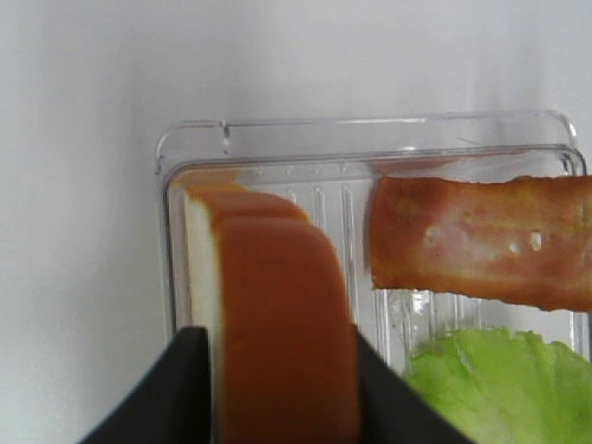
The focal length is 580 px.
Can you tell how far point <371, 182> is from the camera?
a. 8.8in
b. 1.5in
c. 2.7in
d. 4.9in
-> a. 8.8in
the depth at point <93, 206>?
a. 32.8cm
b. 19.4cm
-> b. 19.4cm
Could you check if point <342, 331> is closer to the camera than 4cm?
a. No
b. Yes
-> a. No
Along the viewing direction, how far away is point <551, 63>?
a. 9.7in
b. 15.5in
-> a. 9.7in
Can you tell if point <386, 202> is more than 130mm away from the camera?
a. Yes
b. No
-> a. Yes
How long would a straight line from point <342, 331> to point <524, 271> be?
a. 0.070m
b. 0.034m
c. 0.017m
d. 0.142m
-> d. 0.142m
